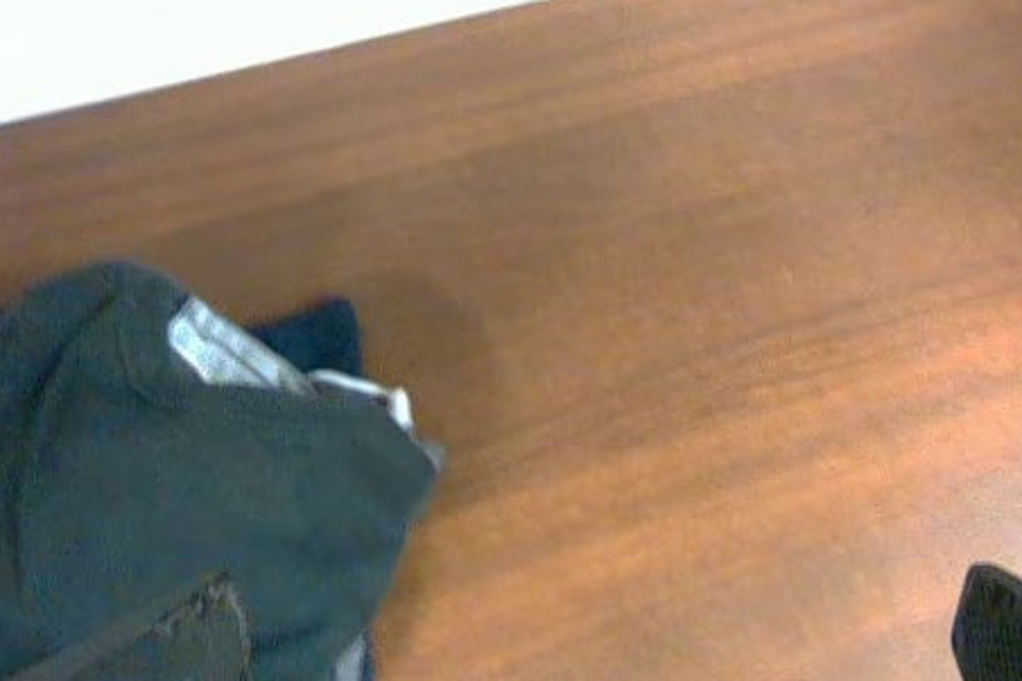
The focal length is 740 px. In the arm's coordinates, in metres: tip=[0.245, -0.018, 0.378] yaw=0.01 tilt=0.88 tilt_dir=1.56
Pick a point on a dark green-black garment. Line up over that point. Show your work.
Dark green-black garment: pixel (98, 480)
Spot straight below the gripper: (583, 663)
Error right in the picture ≈ -0.233 m
Error up in the picture ≈ 0.073 m
Picture right, in the arm's axes = (cos(yaw), sin(yaw)) = (cos(0.01), sin(0.01)) = (1.000, 0.010)
Picture up, in the arm's axes = (-sin(yaw), cos(yaw)) = (-0.010, 1.000)
Move = error right · picture right + error up · picture up = -0.233 · (1.000, 0.010) + 0.073 · (-0.010, 1.000) = (-0.234, 0.071) m
New position = tip + move = (0.245, -0.018) + (-0.234, 0.071) = (0.011, 0.053) m
Distance to move = √((-0.234)² + 0.071²) = 0.245 m
Lined up already (within 0.02 m)? 0.245 ≥ 0.02, so no
